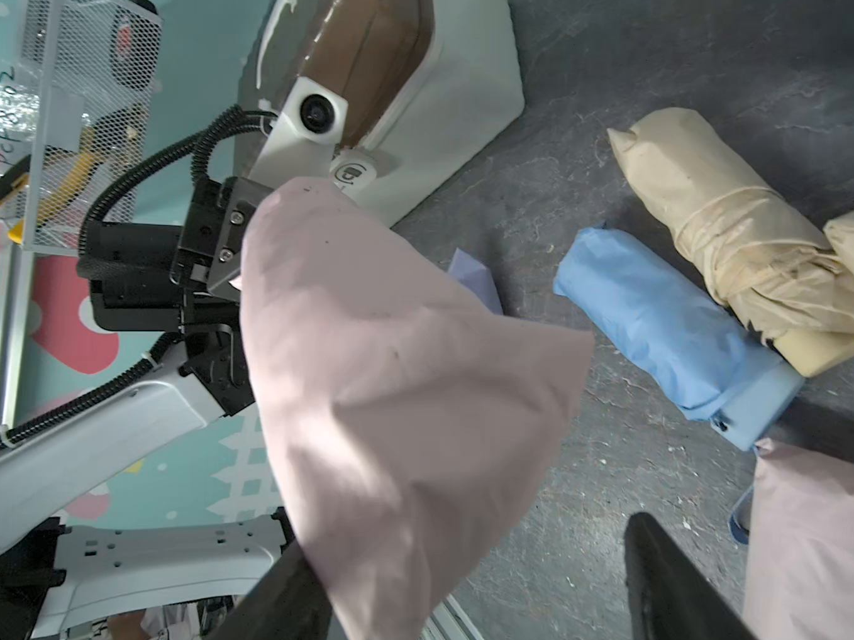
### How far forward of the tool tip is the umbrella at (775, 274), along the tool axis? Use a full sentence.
In the gripper's forward direction, the gap from the tips to the umbrella at (775, 274) measures 15.7 centimetres.

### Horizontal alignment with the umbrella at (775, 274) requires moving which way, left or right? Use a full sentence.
Aligning the TCP with the umbrella at (775, 274) requires a shift to the right.

